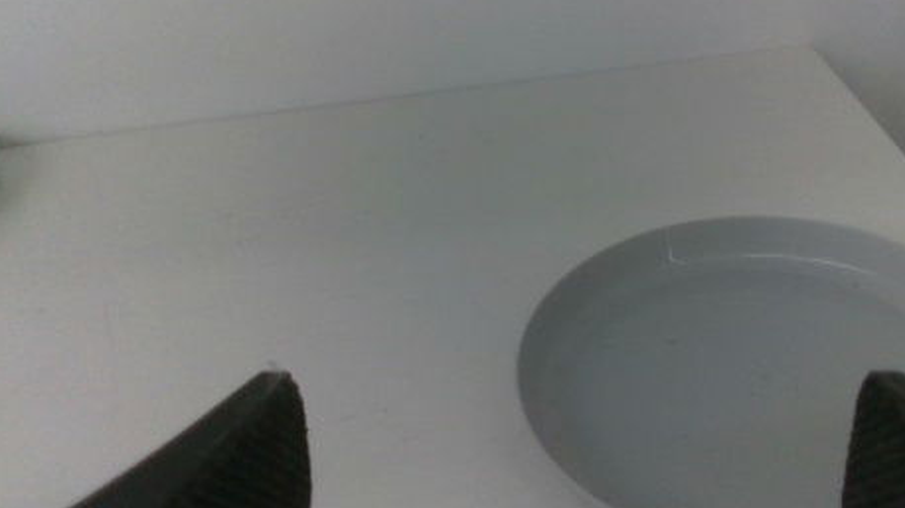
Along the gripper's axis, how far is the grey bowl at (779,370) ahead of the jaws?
About 8.4 inches, forward only.
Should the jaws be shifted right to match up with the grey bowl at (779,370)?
yes
